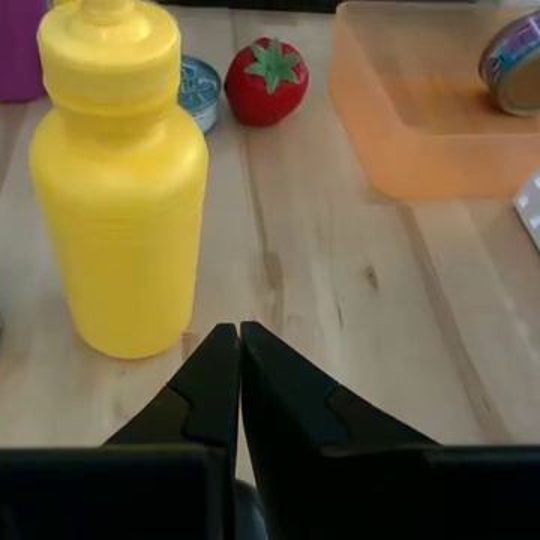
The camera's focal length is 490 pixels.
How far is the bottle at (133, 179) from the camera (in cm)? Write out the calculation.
Actual span ≈ 6.7 cm
Opposite edges: (33, 179), (204, 179)
Span in the image = 204 − 33 = 171 px
Distance from the camera = focal length × actual span ÷ span in the image = 490 × 6.7 ÷ 171 = 19.2 cm
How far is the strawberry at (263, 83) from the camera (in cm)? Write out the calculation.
Actual span ≈ 6.6 cm
Opposite edges: (230, 105), (301, 58)
Span in the image = √((301 − 230)² + (105 − 58)²) = 85 px
Distance from the camera = focal length × actual span ÷ span in the image = 490 × 6.6 ÷ 85 = 38.0 cm
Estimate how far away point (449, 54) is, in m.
0.477
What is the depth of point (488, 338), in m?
0.305
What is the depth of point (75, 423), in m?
0.258
